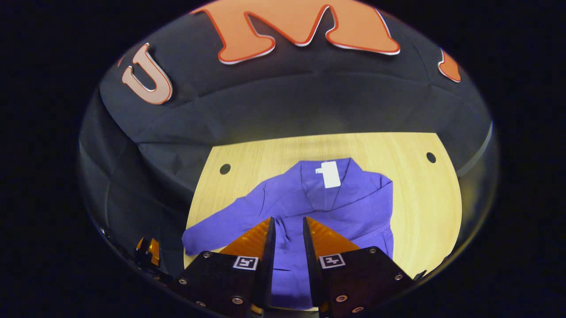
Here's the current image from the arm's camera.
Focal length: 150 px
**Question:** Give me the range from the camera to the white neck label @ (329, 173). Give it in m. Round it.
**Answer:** Measured from the camera, the white neck label @ (329, 173) is 0.43 m away.

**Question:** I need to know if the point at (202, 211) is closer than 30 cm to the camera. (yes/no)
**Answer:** no

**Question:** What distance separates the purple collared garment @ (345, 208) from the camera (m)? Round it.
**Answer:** The z-distance from the camera to the purple collared garment @ (345, 208) is 0.35 m.

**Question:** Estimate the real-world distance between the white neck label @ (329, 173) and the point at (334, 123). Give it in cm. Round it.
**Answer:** From the white neck label @ (329, 173) to the point at (334, 123) it is 19 cm.

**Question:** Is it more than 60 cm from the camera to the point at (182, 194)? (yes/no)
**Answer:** yes

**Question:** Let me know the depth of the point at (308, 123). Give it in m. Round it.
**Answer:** From where the picture was taken, the point at (308, 123) is about 0.45 m away.

